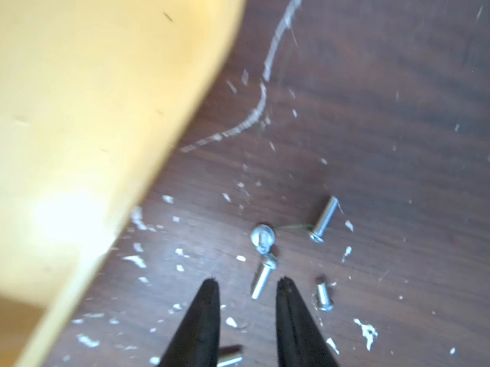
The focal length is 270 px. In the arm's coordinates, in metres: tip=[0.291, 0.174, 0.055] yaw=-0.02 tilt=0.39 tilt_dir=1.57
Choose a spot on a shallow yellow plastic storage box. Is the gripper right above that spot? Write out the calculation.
Shallow yellow plastic storage box: pixel (40, 56)
Spot straight below the gripper: (245, 239)
Offset right in the image ≈ -0.104 m
Offset up in the image ≈ 0.088 m
Image right, in the arm's axes = (cos(yaw), sin(yaw)) = (cos(-0.02), sin(-0.02)) = (1.000, -0.020)
Image up, in the arm's axes = (-sin(yaw), cos(yaw)) = (0.020, 1.000)
Move = offset right × image right + offset up × image up = -0.104 × (1.000, -0.020) + 0.088 × (0.020, 1.000) = (-0.102, 0.090) m
Goal = tip + move = (0.291, 0.174) + (-0.102, 0.090) = (0.189, 0.264) m
Length of the move = √((-0.102)² + 0.090²) = 0.136 m
Lined up (within 0.02 m)? 0.136 ≥ 0.02, so no
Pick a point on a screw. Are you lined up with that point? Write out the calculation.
Screw: pixel (320, 227)
Spot straight below the gripper: (245, 239)
Offset right in the image ≈ 0.039 m
Offset up in the image ≈ 0.008 m
Image right, in the arm's axes = (cos(yaw), sin(yaw)) = (cos(-0.02), sin(-0.02)) = (1.000, -0.020)
Image up, in the arm's axes = (-sin(yaw), cos(yaw)) = (0.020, 1.000)
Move = offset right × image right + offset up × image up = 0.039 × (1.000, -0.020) + 0.008 × (0.020, 1.000) = (0.039, 0.007) m
Goal = tip + move = (0.291, 0.174) + (0.039, 0.007) = (0.330, 0.181) m
Length of the move = √(0.039² + 0.007²) = 0.040 m
Lined up (within 0.02 m)? 0.040 ≥ 0.02, so no
